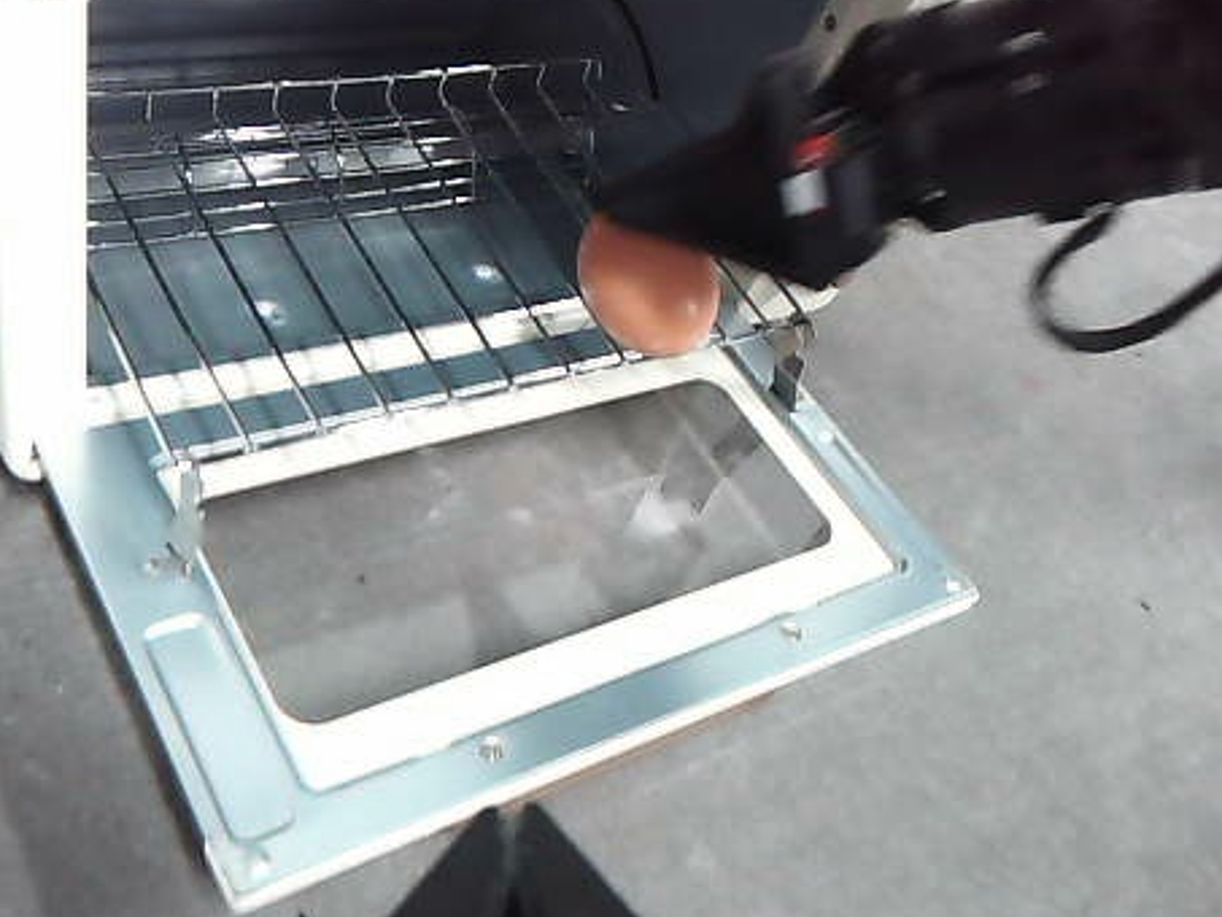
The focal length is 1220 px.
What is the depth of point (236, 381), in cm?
40.7
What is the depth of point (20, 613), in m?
0.39
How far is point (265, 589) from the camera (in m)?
0.42
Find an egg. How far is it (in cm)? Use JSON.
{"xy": [648, 287], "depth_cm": 41.9}
